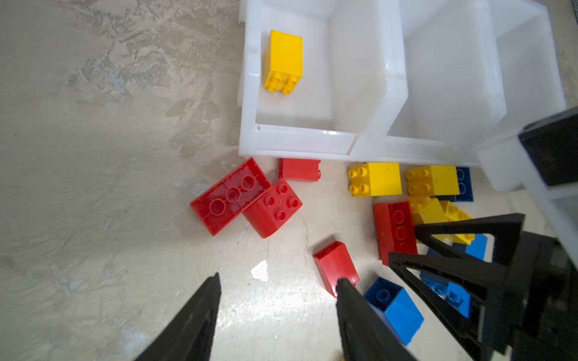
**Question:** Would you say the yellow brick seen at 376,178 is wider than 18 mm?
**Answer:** Yes

